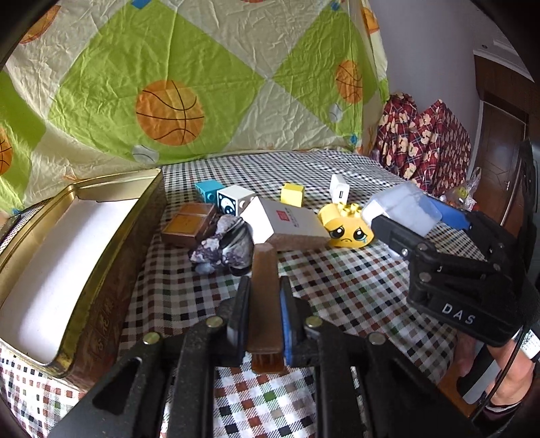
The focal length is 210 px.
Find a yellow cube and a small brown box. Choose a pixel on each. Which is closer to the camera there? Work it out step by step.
Yellow cube: at (291, 192), depth ≈ 27.3 cm
Small brown box: at (192, 224), depth ≈ 21.2 cm
Depths: 21.2 < 27.3
Answer: small brown box
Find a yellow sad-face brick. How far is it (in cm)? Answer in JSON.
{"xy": [344, 222], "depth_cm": 20.5}
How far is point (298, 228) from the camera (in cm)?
17.6
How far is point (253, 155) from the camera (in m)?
0.521
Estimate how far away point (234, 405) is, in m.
0.087
